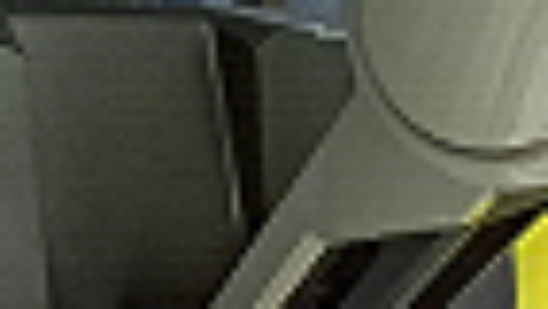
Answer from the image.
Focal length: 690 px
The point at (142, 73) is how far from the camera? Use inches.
21.5
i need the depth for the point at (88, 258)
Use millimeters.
499
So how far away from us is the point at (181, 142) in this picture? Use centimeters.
55.9
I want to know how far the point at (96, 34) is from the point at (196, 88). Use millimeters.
89
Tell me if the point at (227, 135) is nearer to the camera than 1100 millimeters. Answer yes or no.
Yes
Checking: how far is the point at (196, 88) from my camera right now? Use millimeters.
571
